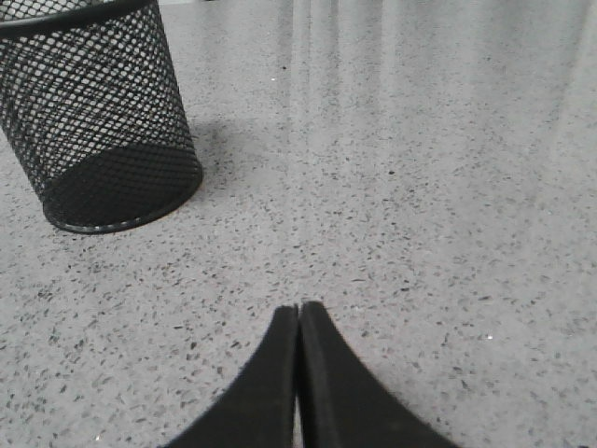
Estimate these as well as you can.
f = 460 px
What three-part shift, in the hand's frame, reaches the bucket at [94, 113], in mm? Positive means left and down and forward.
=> 85, -43, 95
